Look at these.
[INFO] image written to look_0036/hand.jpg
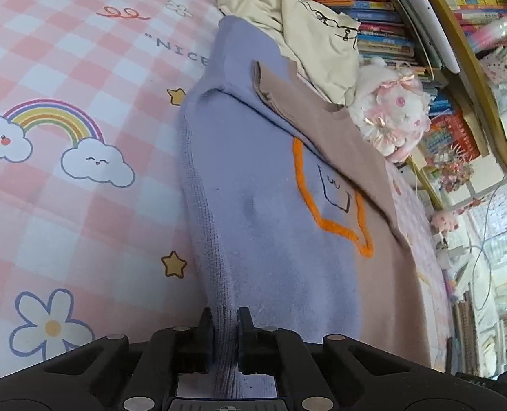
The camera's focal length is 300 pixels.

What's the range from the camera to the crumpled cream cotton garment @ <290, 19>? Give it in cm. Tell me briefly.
Looks like 44.8cm.
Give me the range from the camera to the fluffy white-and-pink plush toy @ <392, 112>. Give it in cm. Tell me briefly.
54.0cm, roughly.
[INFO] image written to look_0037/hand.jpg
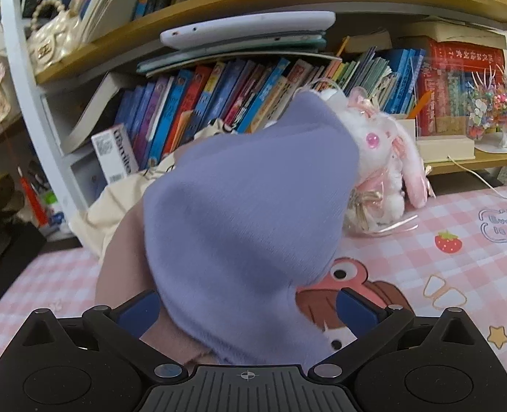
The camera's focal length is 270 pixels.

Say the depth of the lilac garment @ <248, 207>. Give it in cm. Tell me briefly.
Looks like 18.1cm.
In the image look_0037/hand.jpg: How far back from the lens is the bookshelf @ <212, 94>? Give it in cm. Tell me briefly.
40.4cm, roughly.
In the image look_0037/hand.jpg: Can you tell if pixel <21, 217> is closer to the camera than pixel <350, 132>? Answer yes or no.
no
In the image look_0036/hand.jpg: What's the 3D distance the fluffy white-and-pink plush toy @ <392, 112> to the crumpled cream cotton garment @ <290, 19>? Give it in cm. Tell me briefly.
Around 26.2cm, point to point.
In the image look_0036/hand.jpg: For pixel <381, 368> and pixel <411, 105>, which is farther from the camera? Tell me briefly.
It would be pixel <411, 105>.
